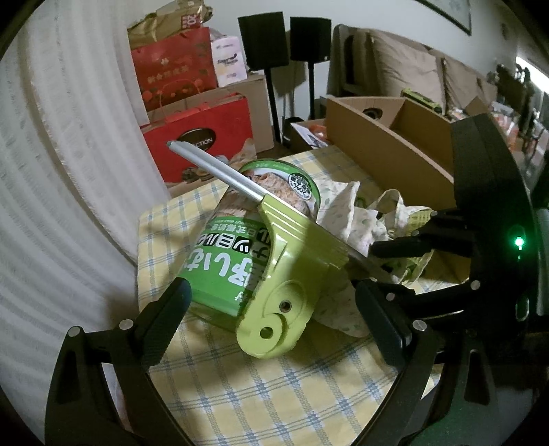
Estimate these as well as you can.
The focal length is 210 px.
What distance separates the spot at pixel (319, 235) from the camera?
approximately 14.1 centimeters
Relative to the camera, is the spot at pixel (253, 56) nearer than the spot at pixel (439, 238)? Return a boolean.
false
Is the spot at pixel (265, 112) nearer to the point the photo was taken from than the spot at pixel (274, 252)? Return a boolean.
false
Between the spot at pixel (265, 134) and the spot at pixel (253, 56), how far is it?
approximately 29.1 centimeters
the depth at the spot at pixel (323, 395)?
approximately 13.4 centimeters
